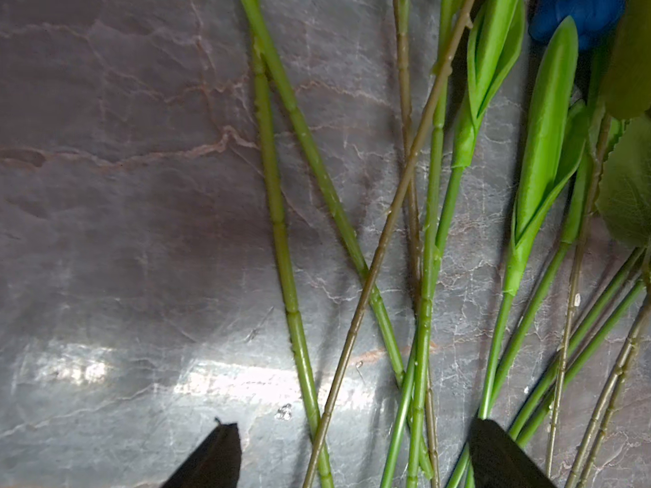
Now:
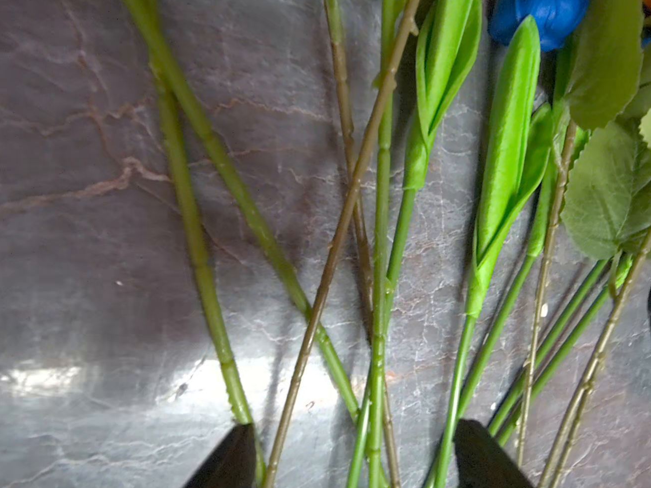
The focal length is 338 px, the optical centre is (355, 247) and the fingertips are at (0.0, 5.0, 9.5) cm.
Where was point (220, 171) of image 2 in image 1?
[300, 140]
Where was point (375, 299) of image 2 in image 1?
[424, 266]
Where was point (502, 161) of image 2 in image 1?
[541, 147]
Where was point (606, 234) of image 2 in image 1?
[640, 223]
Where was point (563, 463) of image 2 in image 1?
[595, 457]
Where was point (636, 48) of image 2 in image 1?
out of view
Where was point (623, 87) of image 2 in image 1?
out of view
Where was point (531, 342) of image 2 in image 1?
[564, 328]
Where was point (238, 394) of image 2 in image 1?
[301, 343]
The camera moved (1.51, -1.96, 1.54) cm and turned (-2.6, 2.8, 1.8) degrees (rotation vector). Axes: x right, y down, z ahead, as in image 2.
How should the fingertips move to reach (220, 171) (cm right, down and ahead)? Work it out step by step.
Same point in image 1: (300, 140)
Lens distortion: small
Without the rotation = (300, 140) rotated by (2.6, -2.8, -1.8) degrees = (278, 124)
Parallax in x = 278 - 220 = 58 px
Pixels from centre = 278 - 355 = -77 px
Depth = (focal length * move right - pixels from centre * move ahead) / parallax = (338 * 1.51 - (-77) * 1.54) / 58 = (510.38 - (-118.58)) / 58 = 628.96 / 58 = 10.8 cm
Right of the camera = (x - centre x) * depth / focal length = (220 - 355) * 10.8 / 338 = -4.3 cm
Down from the camera = (y - centre y) * depth / focal length = (171 - 247) * 10.8 / 338 = -2.4 cm
From the fingertips = (right, down, depth) - fingertips = (-4.3, -2.4, 10.8) - (0.0, 5.0, 9.5) = (-4.3, -7.4, 1.3) cm
Between the fingers? no
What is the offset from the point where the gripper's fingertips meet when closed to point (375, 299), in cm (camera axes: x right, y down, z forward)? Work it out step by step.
Same point in image 1: (424, 266)
Lens distortion: small
Without the rotation = (424, 266) rotated by (2.6, -2.8, -1.8) degrees = (407, 249)
Parallax in y = 249 - 299 = -50 px
Pixels from centre = 249 - 247 = 2 px
Depth = (focal length * move down - pixels from centre * move ahead) / parallax = (338 * (-1.96) - 2 * 1.54) / (-50) = (-662.48 - 3.08) / (-50) = -665.56 / (-50) = 13.3 cm
Right of the camera = (x - centre x) * depth / focal length = (375 - 355) * 13.3 / 338 = 0.8 cm
Down from the camera = (y - centre y) * depth / focal length = (299 - 247) * 13.3 / 338 = 2.0 cm
From the fingertips = (right, down, depth) - fingertips = (0.8, 2.0, 13.3) - (0.0, 5.0, 9.5) = (0.8, -3.0, 3.8) cm
Between the fingers? no
